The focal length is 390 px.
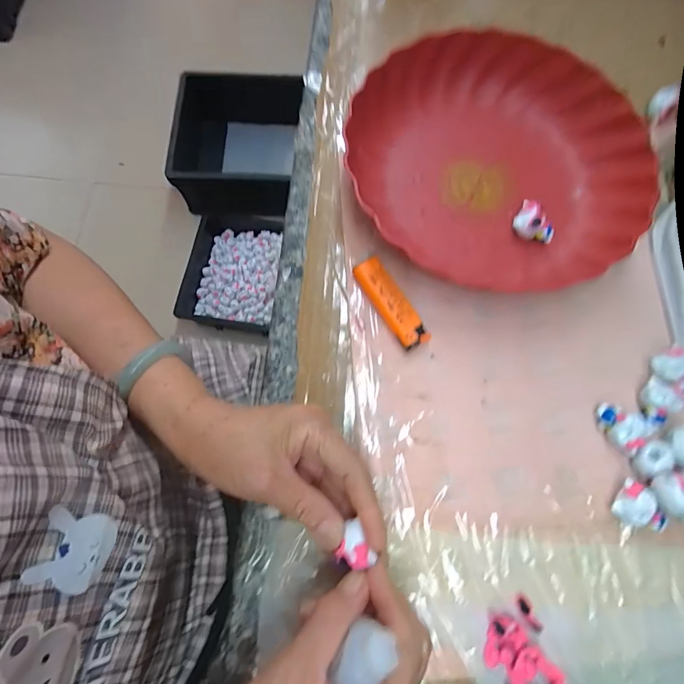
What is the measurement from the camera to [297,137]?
1.209 feet

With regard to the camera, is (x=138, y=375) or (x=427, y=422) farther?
(x=427, y=422)

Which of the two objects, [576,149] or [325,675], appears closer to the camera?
[325,675]

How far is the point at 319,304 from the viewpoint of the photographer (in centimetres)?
31.7

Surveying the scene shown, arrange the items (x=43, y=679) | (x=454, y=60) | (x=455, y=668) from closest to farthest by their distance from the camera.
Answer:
1. (x=43, y=679)
2. (x=455, y=668)
3. (x=454, y=60)

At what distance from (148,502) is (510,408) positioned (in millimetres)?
254

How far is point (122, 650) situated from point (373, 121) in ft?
1.29

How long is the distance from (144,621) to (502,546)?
0.728ft

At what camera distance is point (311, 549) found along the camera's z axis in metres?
0.27

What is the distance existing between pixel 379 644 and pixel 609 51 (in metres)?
0.65

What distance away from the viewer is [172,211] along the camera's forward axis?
1.29 m

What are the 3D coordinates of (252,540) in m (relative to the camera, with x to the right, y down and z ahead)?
(-0.062, 0.137, 0.270)

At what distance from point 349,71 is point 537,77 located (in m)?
0.18

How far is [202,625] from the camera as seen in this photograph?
303mm

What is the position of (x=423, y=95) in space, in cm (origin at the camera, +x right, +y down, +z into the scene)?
(7.5, -22.6, 35.9)

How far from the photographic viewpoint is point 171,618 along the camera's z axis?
26.1cm

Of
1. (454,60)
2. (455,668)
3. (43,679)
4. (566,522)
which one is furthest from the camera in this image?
(454,60)

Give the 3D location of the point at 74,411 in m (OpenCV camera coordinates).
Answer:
(-0.132, 0.034, 0.193)

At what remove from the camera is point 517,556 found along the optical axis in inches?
10.46

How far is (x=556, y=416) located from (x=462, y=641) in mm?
166

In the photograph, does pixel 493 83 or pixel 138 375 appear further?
pixel 493 83

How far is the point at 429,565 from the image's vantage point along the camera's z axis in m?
0.26

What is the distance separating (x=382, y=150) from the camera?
1.130ft
